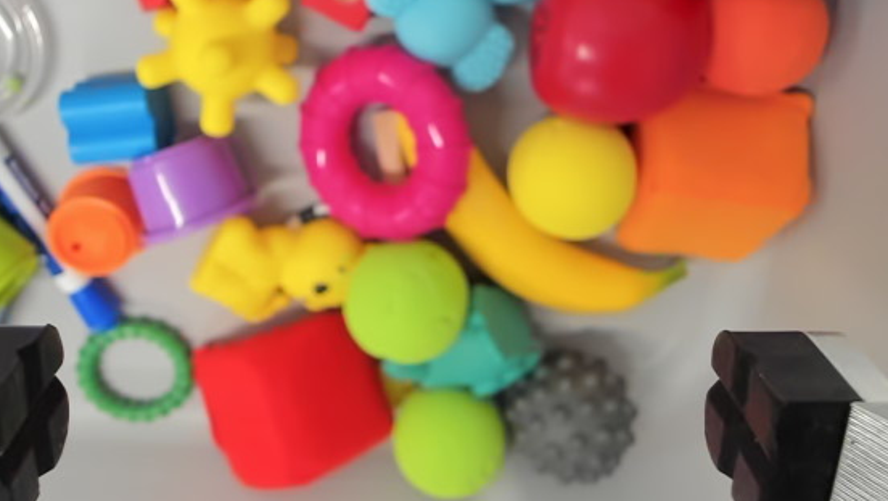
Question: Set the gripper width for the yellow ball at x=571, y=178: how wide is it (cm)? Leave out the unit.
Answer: 6.1

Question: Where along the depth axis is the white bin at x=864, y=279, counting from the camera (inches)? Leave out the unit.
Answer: 14.6

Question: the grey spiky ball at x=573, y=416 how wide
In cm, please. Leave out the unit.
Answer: 6.3

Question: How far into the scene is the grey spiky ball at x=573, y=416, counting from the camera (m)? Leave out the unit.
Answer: 0.413

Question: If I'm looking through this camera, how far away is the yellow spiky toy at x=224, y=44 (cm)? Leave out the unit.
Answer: 35.4

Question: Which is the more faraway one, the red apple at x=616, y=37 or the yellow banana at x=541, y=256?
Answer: yellow banana

